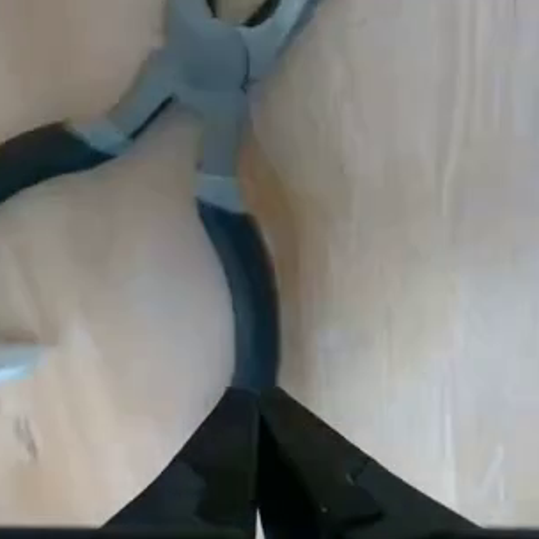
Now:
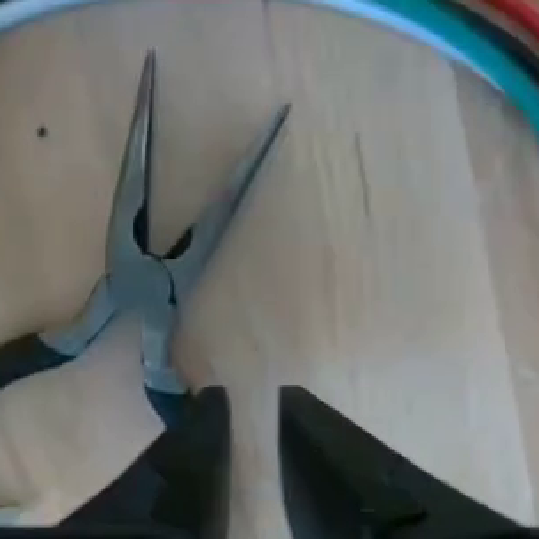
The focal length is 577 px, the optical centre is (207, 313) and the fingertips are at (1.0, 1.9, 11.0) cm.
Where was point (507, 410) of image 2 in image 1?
out of view
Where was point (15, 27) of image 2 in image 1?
out of view
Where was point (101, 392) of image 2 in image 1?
[144, 199]
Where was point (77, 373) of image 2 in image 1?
[115, 172]
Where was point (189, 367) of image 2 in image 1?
[254, 178]
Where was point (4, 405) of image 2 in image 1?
[21, 209]
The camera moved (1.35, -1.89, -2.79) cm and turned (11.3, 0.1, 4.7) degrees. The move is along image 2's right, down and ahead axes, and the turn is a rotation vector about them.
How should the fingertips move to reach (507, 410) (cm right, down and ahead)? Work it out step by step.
Same point in image 1: out of view, so can't triangulate
Depth ~ 15.4 cm
Right of the camera = (x - centre x) * depth / focal length = (507 - 207) * 15.4 / 577 = 8.0 cm
Down from the camera = (y - centre y) * depth / focal length = (410 - 313) * 15.4 / 577 = 2.6 cm
Offset = (right, down, depth) - fingertips = (8.0, 2.6, 15.4) - (1.0, 1.9, 11.0) = (7.0, 0.7, 4.4) cm
If I closed now, would that point be between the fingertips? no
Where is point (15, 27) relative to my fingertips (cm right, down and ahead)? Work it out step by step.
Same point in image 1: out of view, so can't triangulate
Depth ~ 14.1 cm
Right of the camera ~ -4.8 cm
Down from the camera ~ -7.1 cm
Offset = (right, down, depth) - fingertips = (-4.8, -7.1, 14.1) - (1.0, 1.9, 11.0) = (-5.8, -9.0, 3.1) cm
If I closed now, would that point be between the fingertips? no
